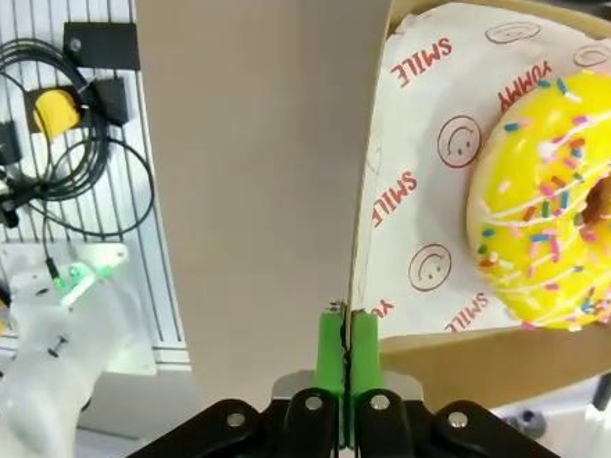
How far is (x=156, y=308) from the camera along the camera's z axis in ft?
2.412

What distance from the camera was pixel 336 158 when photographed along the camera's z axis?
477 mm

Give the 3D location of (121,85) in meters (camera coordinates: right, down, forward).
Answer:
(-0.237, -0.182, 0.599)

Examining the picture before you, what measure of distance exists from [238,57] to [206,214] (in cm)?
16.2

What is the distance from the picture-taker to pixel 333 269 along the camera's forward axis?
52.6cm

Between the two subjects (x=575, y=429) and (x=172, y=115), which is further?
(x=575, y=429)

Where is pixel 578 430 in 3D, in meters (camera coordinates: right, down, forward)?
(0.385, 0.291, 0.606)

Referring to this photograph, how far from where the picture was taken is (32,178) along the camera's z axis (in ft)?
2.159

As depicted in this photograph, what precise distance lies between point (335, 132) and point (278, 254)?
0.464 ft

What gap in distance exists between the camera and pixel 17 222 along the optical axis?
66.8cm

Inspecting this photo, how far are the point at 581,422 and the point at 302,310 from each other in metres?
0.432

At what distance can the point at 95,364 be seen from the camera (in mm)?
631

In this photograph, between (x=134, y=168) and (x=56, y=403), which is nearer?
(x=56, y=403)

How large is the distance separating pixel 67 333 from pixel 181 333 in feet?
0.618

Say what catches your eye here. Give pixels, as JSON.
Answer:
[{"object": "donut", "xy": [575, 201]}]

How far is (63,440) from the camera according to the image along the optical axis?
0.524 metres

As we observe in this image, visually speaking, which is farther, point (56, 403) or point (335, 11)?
point (56, 403)

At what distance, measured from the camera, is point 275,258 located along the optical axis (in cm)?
52.5
